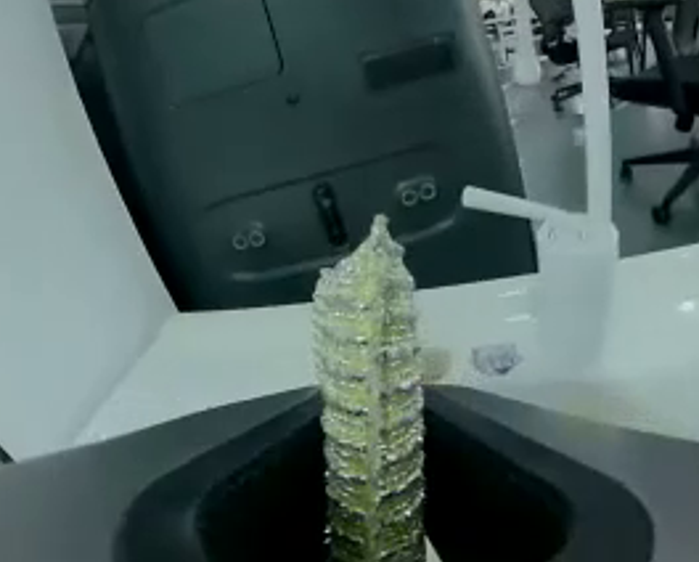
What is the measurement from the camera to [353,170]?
476 mm

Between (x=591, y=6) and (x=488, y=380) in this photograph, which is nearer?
(x=591, y=6)

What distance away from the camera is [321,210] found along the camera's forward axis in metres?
0.503

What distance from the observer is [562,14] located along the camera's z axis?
6.808ft

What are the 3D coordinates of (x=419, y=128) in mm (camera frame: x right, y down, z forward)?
(84, -183, 452)

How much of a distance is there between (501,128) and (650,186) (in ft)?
4.220

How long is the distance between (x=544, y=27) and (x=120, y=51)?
2.800 m

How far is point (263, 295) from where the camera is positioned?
0.567 meters

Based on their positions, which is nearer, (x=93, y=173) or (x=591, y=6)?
(x=591, y=6)

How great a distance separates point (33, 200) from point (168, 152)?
0.175m

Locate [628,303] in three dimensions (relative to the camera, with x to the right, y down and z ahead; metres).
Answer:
(0.243, 0.029, 0.308)

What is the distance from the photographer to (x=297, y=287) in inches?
21.99

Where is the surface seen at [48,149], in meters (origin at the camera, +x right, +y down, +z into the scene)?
(-0.332, -0.126, 0.369)

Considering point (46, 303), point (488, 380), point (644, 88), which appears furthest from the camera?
point (644, 88)

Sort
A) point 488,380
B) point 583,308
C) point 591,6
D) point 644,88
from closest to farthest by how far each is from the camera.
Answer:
1. point 591,6
2. point 583,308
3. point 488,380
4. point 644,88

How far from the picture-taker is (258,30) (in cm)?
38.6

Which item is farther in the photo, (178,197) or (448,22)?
(178,197)

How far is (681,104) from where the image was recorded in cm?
84.8

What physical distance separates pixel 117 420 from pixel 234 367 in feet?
0.425

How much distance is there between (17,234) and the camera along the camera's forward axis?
1.153 feet

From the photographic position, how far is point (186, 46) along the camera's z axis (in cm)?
39.9

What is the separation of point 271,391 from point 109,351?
0.221 meters

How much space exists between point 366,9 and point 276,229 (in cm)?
29.5
